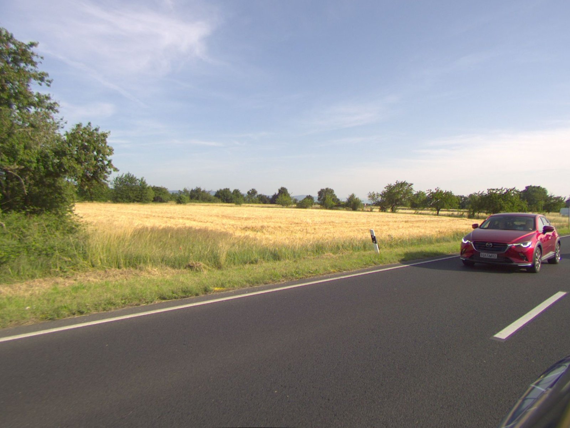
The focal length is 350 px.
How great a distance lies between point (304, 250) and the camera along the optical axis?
1333 centimetres

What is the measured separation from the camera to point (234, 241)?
13.8 meters

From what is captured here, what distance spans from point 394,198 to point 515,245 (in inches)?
2753

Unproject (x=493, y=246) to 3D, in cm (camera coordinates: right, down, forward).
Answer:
(554, 83, 994)

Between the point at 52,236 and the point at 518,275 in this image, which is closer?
the point at 518,275

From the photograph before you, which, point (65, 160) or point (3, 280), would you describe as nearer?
point (3, 280)

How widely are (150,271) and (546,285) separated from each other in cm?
901

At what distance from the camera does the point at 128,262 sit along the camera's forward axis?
9.40 meters

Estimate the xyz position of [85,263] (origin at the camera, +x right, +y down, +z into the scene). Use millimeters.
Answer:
(-5115, 1214, 8689)

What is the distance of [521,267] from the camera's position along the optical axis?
32.9 feet

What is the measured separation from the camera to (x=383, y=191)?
260 feet

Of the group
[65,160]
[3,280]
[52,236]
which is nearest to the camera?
[3,280]

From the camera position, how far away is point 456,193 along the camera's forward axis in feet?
229

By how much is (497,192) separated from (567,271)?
192 ft

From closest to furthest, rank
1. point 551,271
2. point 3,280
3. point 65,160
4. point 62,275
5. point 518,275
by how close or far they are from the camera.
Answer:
point 3,280 → point 62,275 → point 518,275 → point 551,271 → point 65,160

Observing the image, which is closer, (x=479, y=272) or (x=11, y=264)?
(x=11, y=264)

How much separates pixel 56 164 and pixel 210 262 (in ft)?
34.2

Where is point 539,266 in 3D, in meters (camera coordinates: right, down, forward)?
(6.44, 1.28, 9.57)

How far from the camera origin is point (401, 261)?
10.8 meters

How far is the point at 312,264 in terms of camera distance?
32.6 ft

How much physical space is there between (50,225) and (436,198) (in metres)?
66.2

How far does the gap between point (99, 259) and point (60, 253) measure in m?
0.94

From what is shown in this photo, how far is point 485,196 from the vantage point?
6230cm
